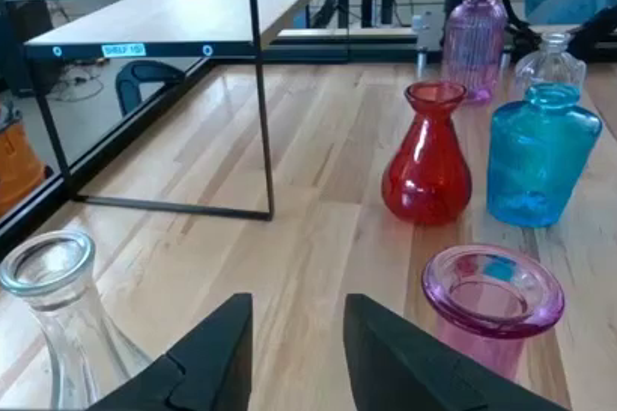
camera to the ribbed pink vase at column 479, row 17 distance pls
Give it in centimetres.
52.0 cm
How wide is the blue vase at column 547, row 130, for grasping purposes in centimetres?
6.8 cm
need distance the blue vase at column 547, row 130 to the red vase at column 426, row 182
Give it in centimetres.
8.6 cm
